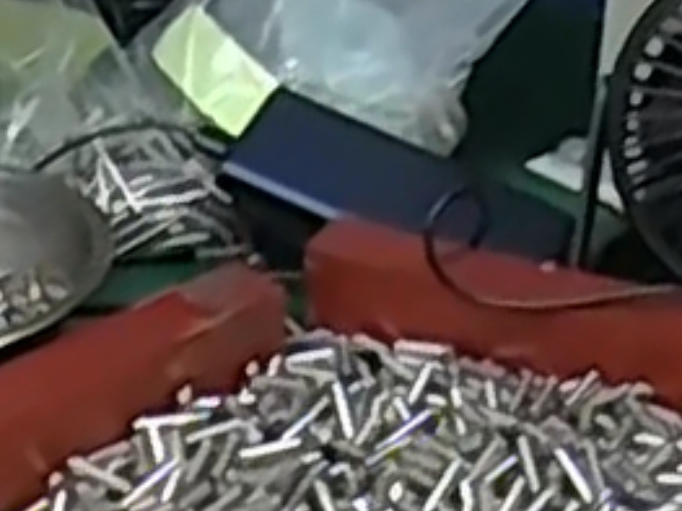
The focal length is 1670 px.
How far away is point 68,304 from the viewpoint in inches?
22.85

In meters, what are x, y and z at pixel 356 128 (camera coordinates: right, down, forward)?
(0.006, -0.050, 0.656)

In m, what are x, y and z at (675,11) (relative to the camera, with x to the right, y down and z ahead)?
(0.115, -0.084, 0.574)

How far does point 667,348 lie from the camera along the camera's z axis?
1.815ft

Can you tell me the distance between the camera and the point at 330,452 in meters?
0.524

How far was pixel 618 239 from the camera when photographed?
59.5 centimetres

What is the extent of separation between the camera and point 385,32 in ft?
2.274

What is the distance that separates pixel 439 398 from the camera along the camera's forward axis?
54.9cm

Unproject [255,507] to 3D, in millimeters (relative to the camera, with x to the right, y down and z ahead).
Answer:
(-26, 75, 507)

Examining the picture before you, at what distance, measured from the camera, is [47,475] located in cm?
52.1

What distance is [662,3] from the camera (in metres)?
0.579

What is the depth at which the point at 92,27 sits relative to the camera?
66.4cm
